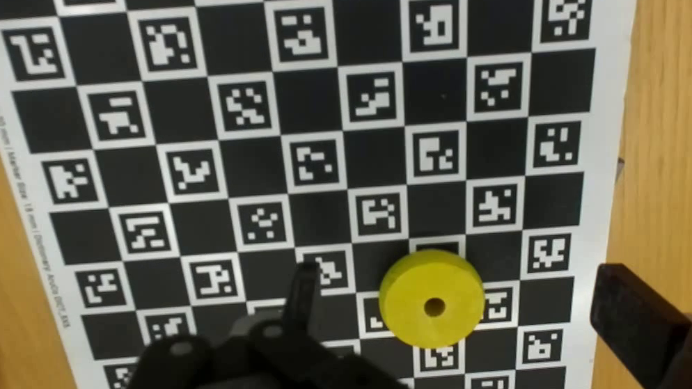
**Question:** please estimate depth for pixel (477, 216)
Tell me briefly.
**Answer:** Depth: 17.4 centimetres.

**Question:** please estimate depth for pixel (110, 147)
Tell me briefly.
**Answer:** Depth: 16.6 centimetres.

**Question:** please estimate depth for pixel (85, 358)
Tell me briefly.
**Answer:** Depth: 19.2 centimetres.

**Question:** please estimate depth for pixel (371, 332)
Tell me briefly.
**Answer:** Depth: 19.0 centimetres.

**Question:** please estimate depth for pixel (658, 326)
Tell me briefly.
**Answer:** Depth: 12.3 centimetres.

**Question:** please estimate depth for pixel (619, 354)
Tell me briefly.
**Answer:** Depth: 14.0 centimetres.

**Question:** Compute the depth of pixel (323, 229) in camera coordinates. Answer in a sentence.
**Answer:** Pixel (323, 229) sits about 17.6 centimetres away.

